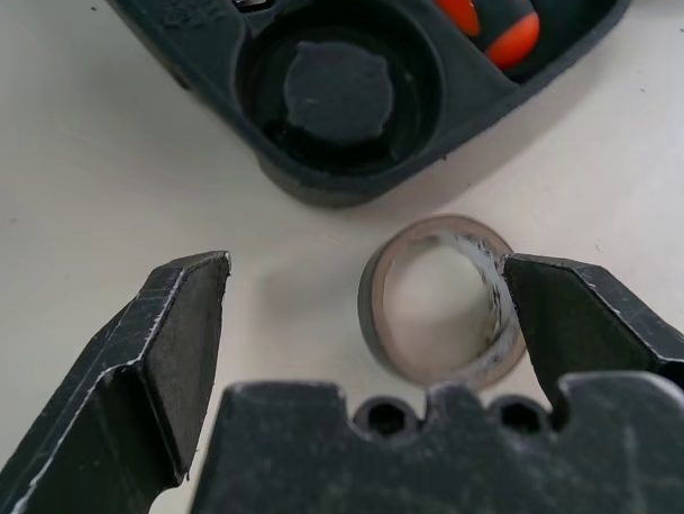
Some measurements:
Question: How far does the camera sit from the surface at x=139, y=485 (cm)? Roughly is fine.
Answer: 6 cm

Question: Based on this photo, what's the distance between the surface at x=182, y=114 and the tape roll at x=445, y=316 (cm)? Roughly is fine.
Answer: 10 cm

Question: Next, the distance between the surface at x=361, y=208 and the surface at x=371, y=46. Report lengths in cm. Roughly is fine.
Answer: 5 cm

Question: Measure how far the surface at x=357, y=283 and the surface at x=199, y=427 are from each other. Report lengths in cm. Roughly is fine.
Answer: 7 cm

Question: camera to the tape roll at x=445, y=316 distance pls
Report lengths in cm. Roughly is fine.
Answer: 13 cm

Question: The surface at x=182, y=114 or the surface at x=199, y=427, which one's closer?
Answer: The surface at x=199, y=427

